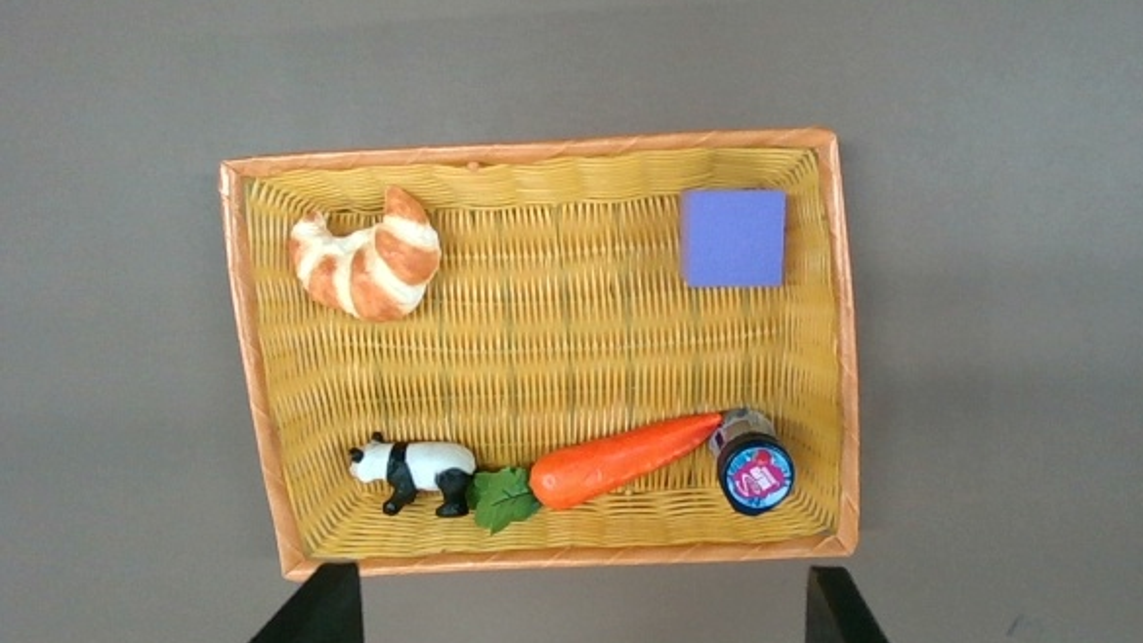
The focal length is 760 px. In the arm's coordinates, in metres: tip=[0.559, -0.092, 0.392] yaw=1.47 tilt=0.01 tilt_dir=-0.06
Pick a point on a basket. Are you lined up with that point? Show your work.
Basket: pixel (561, 331)
Going straight down, the gripper lands at: (617, 356)
Offset right in the image ≈ -0.040 m
Offset up in the image ≈ 0.019 m
Image right, in the arm's axes = (cos(yaw), sin(yaw)) = (cos(1.47), sin(1.47)) = (0.101, 0.995)
Image up, in the arm's axes = (-sin(yaw), cos(yaw)) = (-0.995, 0.101)
Move = offset right × image right + offset up × image up = -0.040 × (0.101, 0.995) + 0.019 × (-0.995, 0.101) = (-0.023, -0.038) m
Target = tip + move = (0.559, -0.092) + (-0.023, -0.038) = (0.536, -0.130) m
Length of the move = √((-0.023)² + (-0.038)²) = 0.044 m
Lined up (within 0.02 m)? 0.044 ≥ 0.02, so no
